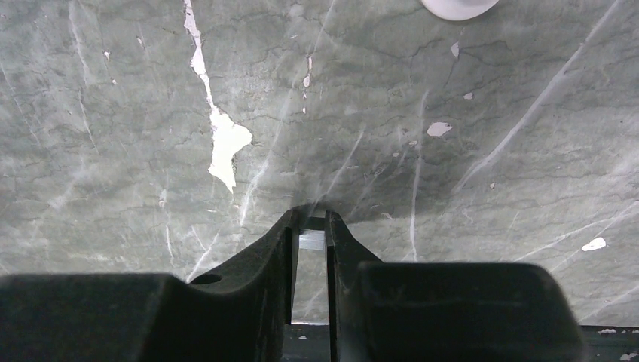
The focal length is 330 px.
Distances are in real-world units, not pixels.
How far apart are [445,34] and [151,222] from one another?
0.150 metres

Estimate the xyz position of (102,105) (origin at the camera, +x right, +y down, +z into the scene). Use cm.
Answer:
(-8.4, -2.8, 12.1)

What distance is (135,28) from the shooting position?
104mm

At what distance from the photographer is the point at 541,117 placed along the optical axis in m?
0.118

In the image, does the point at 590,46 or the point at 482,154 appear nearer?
the point at 590,46

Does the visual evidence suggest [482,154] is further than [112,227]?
No

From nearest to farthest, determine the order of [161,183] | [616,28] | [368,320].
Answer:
[368,320]
[616,28]
[161,183]

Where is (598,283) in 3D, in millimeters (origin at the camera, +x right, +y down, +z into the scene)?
(148, 57, 176)

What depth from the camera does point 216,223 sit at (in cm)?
15.7

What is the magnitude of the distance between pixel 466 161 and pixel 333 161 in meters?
0.053

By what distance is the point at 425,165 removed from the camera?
0.133 m

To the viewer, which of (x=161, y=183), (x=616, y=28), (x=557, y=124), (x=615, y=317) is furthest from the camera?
(x=615, y=317)

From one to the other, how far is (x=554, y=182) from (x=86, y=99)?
188 mm

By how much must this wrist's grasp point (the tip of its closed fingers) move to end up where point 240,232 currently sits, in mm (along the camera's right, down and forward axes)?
(-36, 7, 11)

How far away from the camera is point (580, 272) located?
170 millimetres

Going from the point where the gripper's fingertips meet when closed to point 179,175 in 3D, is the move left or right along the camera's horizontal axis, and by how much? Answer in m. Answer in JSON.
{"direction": "left", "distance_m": 0.057}

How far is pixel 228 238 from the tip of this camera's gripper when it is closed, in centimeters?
4.6

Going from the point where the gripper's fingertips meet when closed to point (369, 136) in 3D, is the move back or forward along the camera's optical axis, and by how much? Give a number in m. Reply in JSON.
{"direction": "back", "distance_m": 0.024}

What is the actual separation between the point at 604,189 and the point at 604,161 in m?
0.016

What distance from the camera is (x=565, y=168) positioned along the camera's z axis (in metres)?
0.131

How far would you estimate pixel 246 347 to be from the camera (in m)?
0.061

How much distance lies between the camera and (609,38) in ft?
0.334

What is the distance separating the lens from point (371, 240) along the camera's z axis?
0.161 meters

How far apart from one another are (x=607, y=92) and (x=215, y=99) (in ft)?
0.452

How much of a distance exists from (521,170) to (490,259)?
0.185 ft

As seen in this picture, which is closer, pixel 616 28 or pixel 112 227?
pixel 616 28

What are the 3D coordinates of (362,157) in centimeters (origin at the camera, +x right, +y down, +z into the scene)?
(1.5, -0.9, 13.1)
